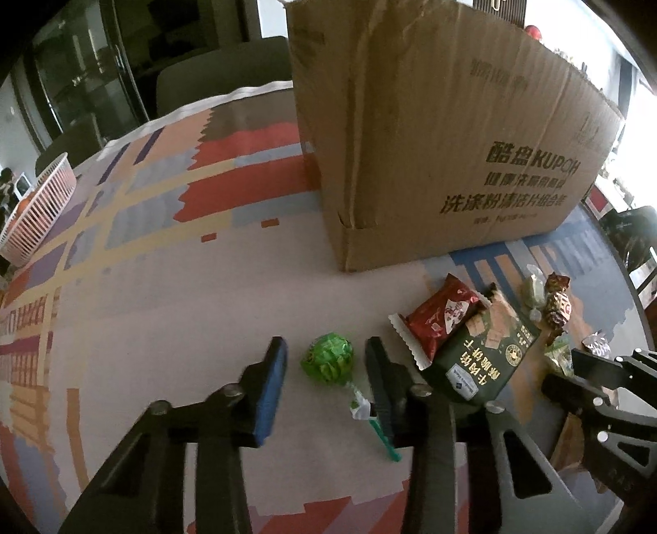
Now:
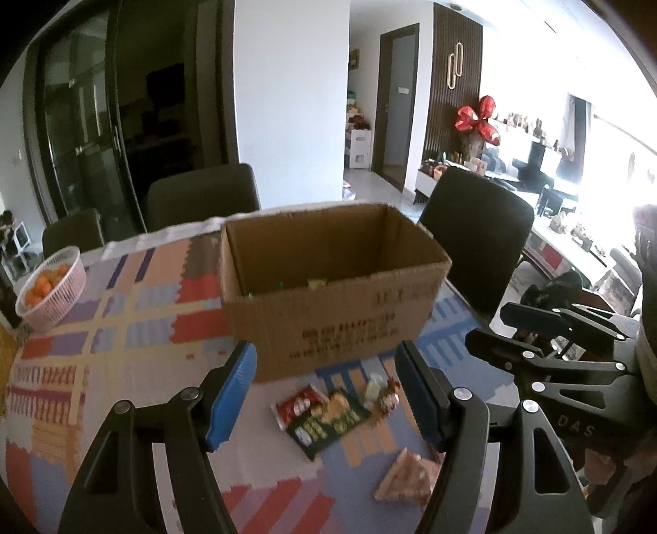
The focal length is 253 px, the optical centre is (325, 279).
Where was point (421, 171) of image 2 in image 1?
hidden
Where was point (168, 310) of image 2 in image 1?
[176, 180]
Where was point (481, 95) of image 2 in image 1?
[526, 24]
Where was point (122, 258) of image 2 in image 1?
[121, 149]
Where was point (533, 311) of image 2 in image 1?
moved
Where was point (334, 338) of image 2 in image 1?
[518, 180]
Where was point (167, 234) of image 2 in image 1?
[180, 112]
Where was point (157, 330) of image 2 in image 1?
[157, 210]
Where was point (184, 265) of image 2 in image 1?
[203, 131]
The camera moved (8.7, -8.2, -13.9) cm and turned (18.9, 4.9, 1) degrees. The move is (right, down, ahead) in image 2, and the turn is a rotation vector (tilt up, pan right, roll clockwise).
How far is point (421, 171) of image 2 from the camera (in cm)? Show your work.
Match in image 1: hidden, so can't triangulate
Depth by eye ≈ 223.1 cm
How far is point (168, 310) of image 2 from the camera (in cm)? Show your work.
Match in image 1: (176, 180)
Lens distortion: too large to triangulate
Depth by eye ≈ 37.4 cm
